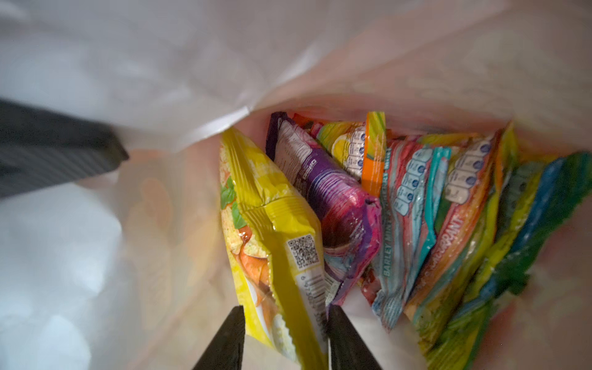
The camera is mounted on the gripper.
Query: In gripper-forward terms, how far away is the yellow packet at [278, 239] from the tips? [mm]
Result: About 14 mm.
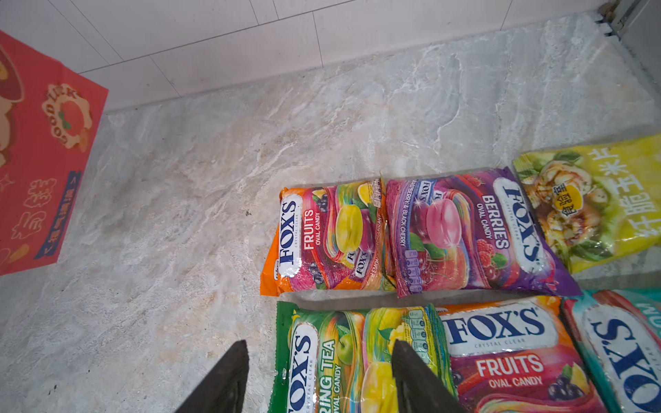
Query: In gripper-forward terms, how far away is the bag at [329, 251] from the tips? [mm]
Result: About 152 mm.
